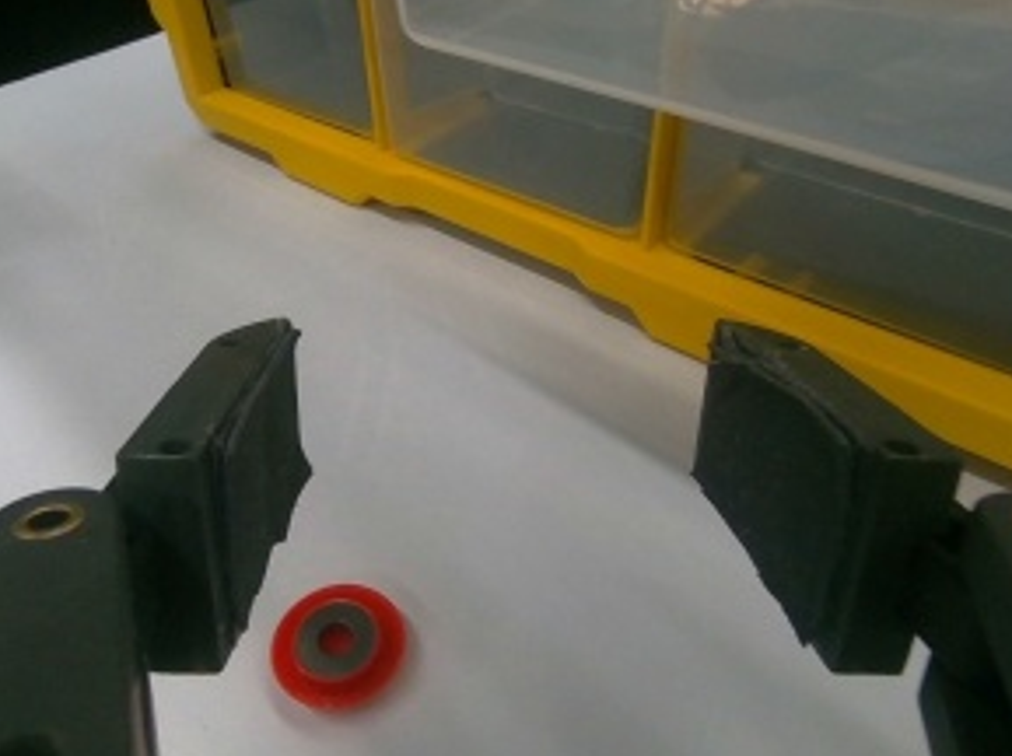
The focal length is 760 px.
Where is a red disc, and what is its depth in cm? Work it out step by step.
Position in the image: (341, 631)
Edge pixels: (290, 696), (387, 599)
Span in the image = √((387 - 290)² + (696 - 599)²) = 137 px
True span ≈ 2.8 cm
Depth = focal length × true span / span in the image = 760 × 2.8 / 137 = 15.5 cm
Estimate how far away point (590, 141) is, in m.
0.233
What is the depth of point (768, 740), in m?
0.150
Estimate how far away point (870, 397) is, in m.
0.083
